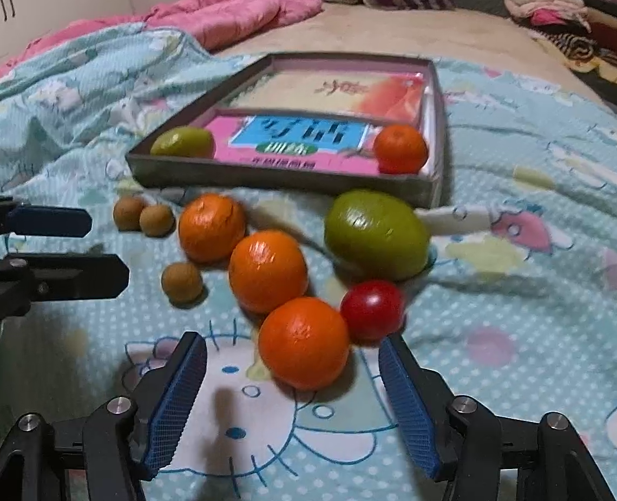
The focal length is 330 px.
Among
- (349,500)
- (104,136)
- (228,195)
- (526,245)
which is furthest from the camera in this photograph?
(104,136)

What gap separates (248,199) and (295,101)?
17.1 cm

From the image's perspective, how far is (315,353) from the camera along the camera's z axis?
0.411 feet

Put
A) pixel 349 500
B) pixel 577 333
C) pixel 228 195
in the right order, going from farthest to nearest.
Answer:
1. pixel 228 195
2. pixel 577 333
3. pixel 349 500

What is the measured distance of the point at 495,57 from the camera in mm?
517

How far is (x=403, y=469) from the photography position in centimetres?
10.1

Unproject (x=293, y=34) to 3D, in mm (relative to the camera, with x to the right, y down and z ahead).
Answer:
(-31, -520, 685)

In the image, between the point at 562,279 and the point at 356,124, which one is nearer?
the point at 562,279

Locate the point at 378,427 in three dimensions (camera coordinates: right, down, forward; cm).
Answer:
(2.8, 6.9, 11.5)

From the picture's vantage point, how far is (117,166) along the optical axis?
0.802 ft

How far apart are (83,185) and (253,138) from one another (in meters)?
0.16

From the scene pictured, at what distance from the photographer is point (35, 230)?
155 millimetres

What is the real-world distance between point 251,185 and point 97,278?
11.1cm

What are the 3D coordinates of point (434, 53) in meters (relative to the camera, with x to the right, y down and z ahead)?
(0.236, -0.363, 0.507)

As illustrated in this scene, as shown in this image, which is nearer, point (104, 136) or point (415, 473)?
point (415, 473)

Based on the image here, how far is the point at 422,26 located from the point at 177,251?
950 millimetres

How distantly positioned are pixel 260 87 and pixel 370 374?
0.34 meters

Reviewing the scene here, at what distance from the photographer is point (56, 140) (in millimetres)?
325

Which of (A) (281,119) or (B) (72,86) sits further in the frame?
(B) (72,86)

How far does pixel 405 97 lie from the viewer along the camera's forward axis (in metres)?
0.31

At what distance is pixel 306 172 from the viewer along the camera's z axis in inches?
7.17

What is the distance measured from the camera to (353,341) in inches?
5.87

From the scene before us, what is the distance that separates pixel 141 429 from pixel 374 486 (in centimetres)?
8.4
